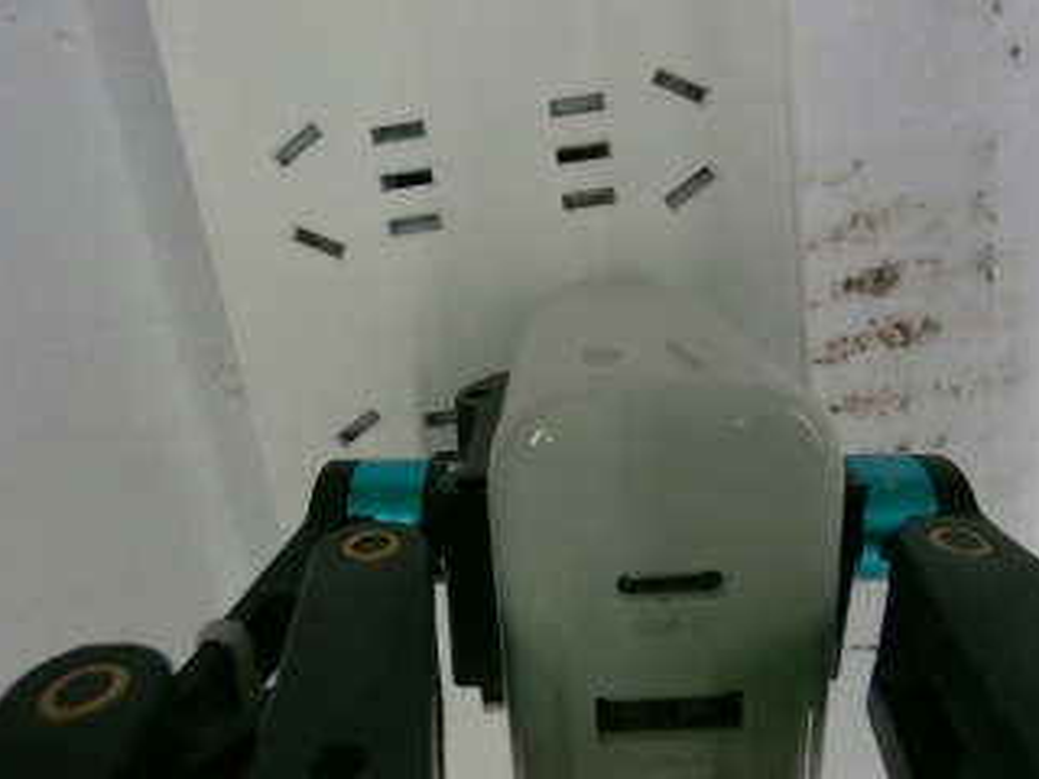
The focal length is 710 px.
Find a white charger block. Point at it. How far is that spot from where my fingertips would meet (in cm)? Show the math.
Where the fingertips would meet: pixel (603, 429), depth ≈ 11.2 cm
White charger block: pixel (657, 501), depth ≈ 6.1 cm
Forward = object depth − fingertip depth = 6.1 − 11.2 = -5.1 cm
Right of the fingertips ≈ 0.1 cm
Down from the fingertips ≈ 0.3 cm
Total distance = √(forward² + right² + down²) = √((-5.1)² + 0.1² + 0.3²) = 5.1 cm
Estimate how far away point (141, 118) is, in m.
0.125
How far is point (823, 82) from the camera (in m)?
0.122
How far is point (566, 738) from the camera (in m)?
0.069
